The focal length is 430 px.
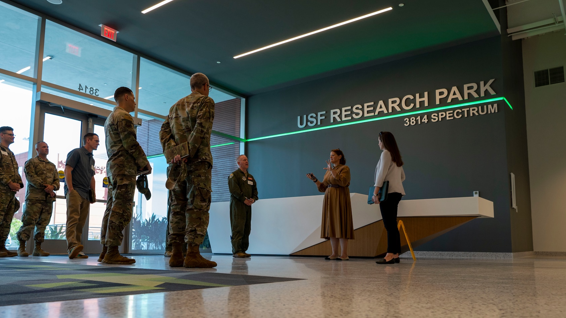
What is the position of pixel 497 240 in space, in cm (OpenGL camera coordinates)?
(345, -132, -708)

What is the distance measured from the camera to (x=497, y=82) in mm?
7433

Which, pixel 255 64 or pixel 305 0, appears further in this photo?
pixel 255 64

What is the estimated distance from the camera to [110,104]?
756 centimetres

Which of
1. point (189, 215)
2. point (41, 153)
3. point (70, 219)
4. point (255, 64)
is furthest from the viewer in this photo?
point (255, 64)

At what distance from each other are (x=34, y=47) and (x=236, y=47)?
331cm

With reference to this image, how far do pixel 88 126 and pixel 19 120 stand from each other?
1.12 m

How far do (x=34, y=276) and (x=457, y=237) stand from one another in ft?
21.8

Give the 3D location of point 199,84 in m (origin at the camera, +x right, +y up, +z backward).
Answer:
(-0.70, 0.63, -3.62)

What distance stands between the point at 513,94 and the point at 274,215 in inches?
197

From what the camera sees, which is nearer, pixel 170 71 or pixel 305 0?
pixel 305 0

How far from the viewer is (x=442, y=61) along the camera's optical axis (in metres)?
8.03

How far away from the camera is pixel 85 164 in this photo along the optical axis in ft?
17.1

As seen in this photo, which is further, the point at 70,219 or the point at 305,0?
the point at 305,0

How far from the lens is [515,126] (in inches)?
320

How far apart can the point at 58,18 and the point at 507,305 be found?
24.6ft

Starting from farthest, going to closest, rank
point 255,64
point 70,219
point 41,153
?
1. point 255,64
2. point 41,153
3. point 70,219

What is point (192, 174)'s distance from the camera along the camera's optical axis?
331 cm

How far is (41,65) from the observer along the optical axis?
662cm

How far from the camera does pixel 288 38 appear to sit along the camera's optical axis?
25.1 ft

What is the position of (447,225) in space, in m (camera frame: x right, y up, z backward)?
(2.11, -0.86, -5.64)

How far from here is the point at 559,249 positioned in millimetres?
8489

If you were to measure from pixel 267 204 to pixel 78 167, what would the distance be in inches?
118
